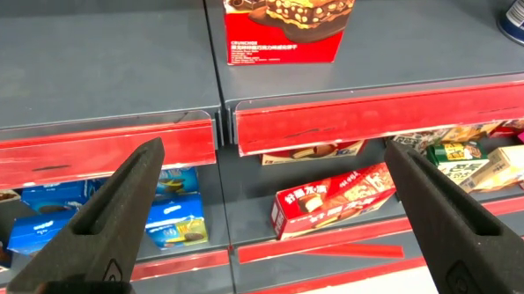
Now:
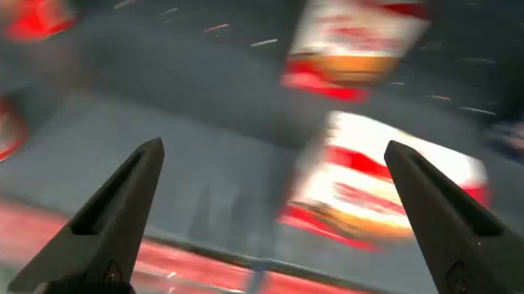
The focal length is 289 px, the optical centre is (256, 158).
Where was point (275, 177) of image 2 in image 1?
[195, 32]
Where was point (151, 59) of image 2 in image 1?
out of view
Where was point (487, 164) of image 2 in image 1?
out of view
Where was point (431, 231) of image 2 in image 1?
on the gripper
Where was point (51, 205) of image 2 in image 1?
out of view
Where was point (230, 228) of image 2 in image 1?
[160, 89]
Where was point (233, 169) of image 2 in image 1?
[143, 39]
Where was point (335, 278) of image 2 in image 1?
[303, 94]
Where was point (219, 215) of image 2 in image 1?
[142, 82]
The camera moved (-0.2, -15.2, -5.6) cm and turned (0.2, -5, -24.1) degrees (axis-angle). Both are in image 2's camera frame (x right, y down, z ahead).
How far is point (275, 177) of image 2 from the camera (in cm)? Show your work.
In image 1: (195, 32)
Lens distortion: small
Without the rotation = (195, 32) rotated by (-0.2, 5, 24.1) degrees = (276, 25)
Shift in y = 25 - 177 = -152 px
Pixels from centre = 25 - 158 = -133 px
Depth = (focal length * move down - pixels from centre * move ahead) / shift = (289 * (-15.2) - (-133) * (-5.6)) / (-152) = (-4392.8 - 744.8) / (-152) = -5137.6 / (-152) = 33.8 cm
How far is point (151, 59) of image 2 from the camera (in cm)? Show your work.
In image 1: out of view, so can't triangulate
Depth ~ 37.9 cm
